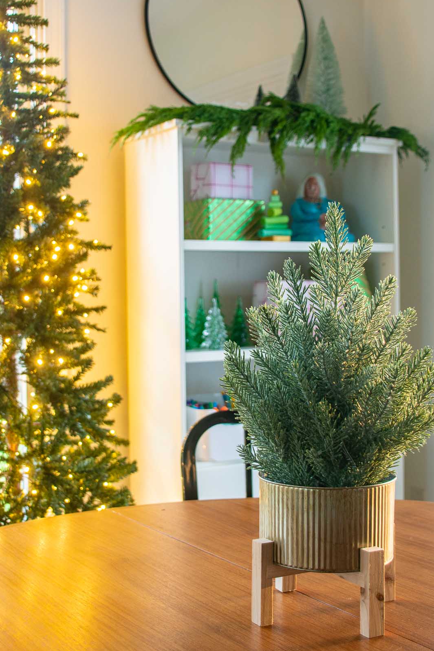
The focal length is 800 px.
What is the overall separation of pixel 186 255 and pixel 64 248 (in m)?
0.82

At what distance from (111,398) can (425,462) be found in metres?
1.50

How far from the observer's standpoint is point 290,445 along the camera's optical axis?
2.76ft

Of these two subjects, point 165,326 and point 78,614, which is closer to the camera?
point 78,614

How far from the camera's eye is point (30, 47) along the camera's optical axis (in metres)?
2.72

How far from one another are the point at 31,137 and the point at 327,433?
1607mm

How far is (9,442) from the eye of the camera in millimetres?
2192

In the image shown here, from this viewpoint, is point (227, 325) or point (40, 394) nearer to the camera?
point (40, 394)

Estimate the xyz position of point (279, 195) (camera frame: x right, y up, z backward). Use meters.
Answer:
(0.25, 0.53, -3.21)

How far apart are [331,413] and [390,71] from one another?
283 cm

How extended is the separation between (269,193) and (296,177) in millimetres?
158

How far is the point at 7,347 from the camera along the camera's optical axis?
216 cm

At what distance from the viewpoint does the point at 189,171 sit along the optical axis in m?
2.92

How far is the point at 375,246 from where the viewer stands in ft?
9.94

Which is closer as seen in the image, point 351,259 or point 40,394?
point 351,259

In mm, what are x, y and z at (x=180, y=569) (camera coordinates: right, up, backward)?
(-49, -322, -1068)

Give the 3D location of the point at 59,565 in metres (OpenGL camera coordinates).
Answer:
(-0.21, -0.32, -1.08)

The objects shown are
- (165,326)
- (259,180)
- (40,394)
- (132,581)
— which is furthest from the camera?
(259,180)

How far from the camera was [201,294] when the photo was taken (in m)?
2.99

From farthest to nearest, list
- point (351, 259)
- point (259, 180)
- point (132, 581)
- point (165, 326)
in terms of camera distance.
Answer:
point (259, 180)
point (165, 326)
point (132, 581)
point (351, 259)

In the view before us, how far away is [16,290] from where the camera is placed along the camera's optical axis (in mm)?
2156

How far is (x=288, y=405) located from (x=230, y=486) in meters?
1.90

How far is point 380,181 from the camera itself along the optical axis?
121 inches
